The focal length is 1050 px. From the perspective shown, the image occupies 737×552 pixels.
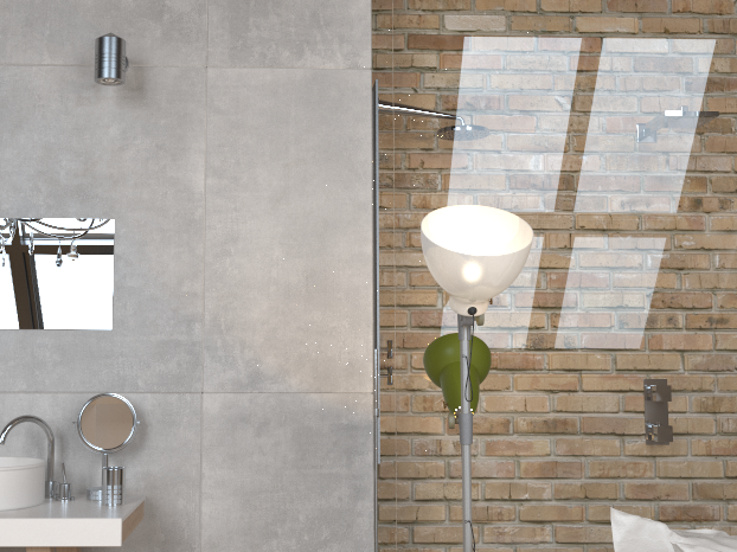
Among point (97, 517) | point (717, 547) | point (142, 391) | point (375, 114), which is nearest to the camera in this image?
point (717, 547)

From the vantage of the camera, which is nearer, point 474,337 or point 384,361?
point 474,337

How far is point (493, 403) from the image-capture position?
9.77 feet

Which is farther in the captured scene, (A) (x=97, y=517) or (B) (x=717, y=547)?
(A) (x=97, y=517)

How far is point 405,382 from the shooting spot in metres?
2.96

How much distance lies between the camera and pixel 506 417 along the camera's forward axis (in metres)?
2.98

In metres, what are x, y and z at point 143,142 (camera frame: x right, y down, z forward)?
(-0.78, -0.46, 3.58)

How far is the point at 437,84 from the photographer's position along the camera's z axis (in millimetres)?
3046

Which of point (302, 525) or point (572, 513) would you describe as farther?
point (302, 525)

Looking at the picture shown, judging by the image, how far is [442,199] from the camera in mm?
3016

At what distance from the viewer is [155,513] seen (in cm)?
348

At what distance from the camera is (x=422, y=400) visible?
296 cm

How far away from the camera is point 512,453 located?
9.74 feet

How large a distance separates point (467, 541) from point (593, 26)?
153 centimetres

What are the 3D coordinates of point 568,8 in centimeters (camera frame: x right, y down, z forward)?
(58, -78, 310)

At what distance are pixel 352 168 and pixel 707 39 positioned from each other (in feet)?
3.97

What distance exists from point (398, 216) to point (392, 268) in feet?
3.49

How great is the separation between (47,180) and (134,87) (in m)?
0.44

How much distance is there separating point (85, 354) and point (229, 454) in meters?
0.59

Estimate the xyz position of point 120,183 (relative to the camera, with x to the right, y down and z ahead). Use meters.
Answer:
(-0.85, -0.32, 3.57)

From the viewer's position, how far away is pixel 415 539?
2925mm

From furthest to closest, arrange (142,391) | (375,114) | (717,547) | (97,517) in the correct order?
(375,114)
(142,391)
(97,517)
(717,547)

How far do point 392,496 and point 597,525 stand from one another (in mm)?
1146
